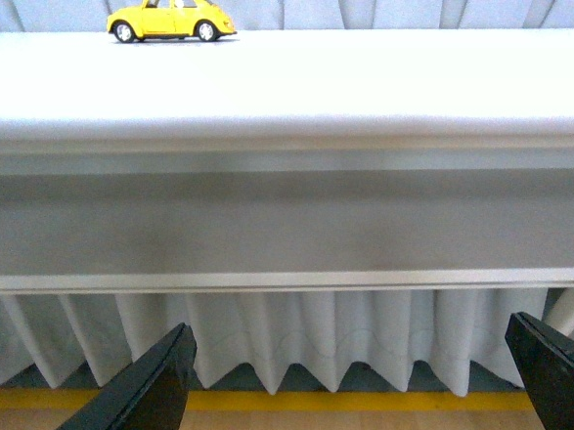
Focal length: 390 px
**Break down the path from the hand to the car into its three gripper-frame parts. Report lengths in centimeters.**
It needs 16.0 centimetres to the left, 6.1 centimetres up and 41.2 centimetres forward.

